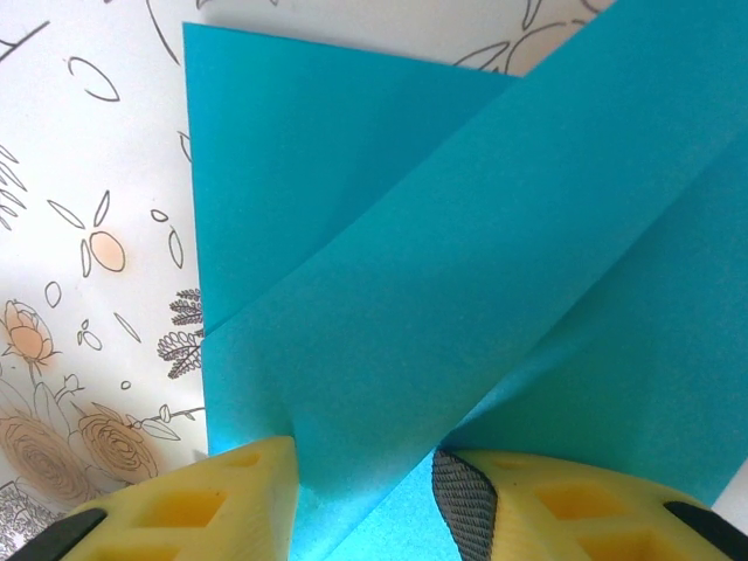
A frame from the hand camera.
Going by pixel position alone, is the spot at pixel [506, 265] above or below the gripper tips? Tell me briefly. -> The spot at pixel [506, 265] appears above the gripper tips in the frame.
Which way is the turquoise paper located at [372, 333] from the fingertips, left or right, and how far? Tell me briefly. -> Maybe 0.2 centimetres left.
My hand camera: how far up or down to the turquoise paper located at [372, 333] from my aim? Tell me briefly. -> It's 3.2 centimetres up.
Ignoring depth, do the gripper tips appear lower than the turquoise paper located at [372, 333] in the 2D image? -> Yes.
